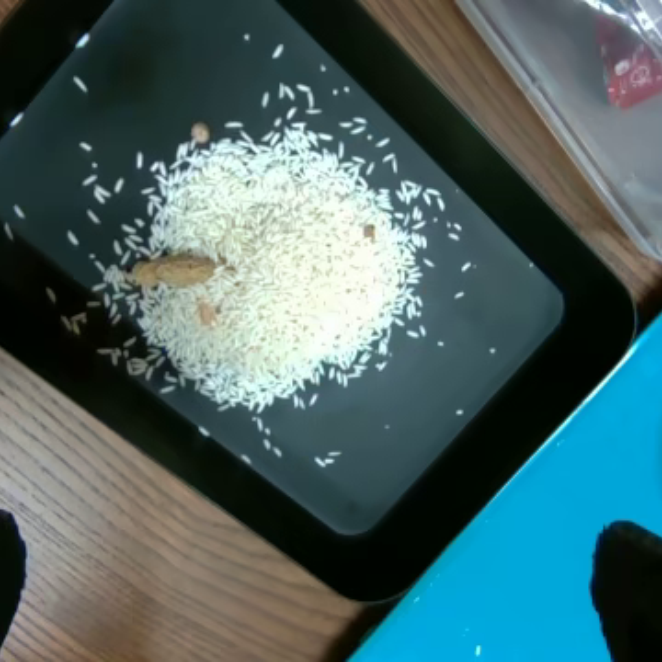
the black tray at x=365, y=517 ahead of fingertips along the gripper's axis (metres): 0.16
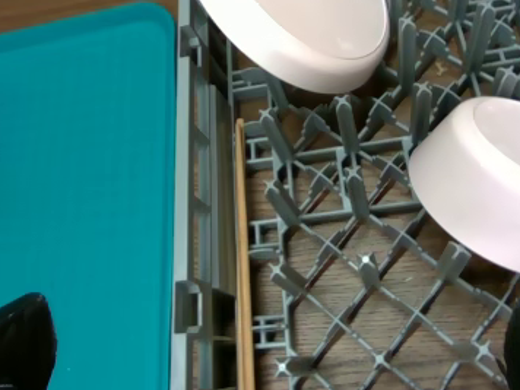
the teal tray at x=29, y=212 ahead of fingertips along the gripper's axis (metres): 0.30
